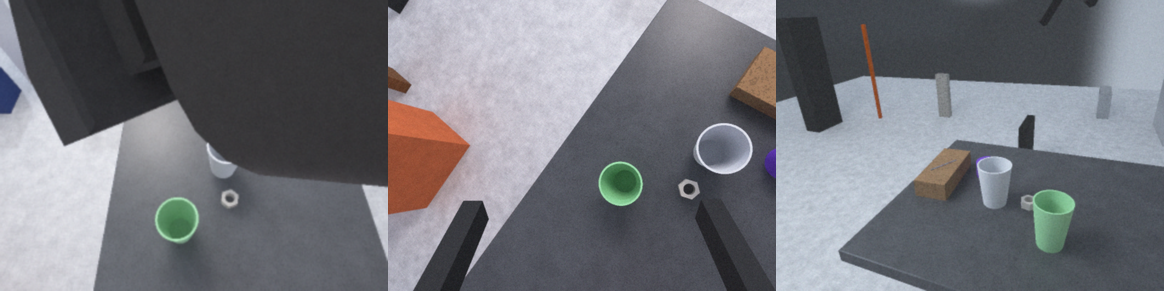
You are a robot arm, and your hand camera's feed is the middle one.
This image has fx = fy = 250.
| nearer to lens (the spot at pixel column 751, row 16 / the nut at column 694, row 192) | the nut at column 694, row 192 |
| the spot at pixel column 414, row 285 camera depth | 1.56 m |
| range to the cup at column 620, row 183 | 0.50 m |
| far object the spot at pixel column 396, row 30 vs the spot at pixel column 626, row 95 | the spot at pixel column 396, row 30 |
| the spot at pixel column 630, row 10 vs the spot at pixel column 748, row 182 closest | the spot at pixel column 748, row 182 |
| estimated depth of the spot at pixel column 437, row 113 | 1.64 m |
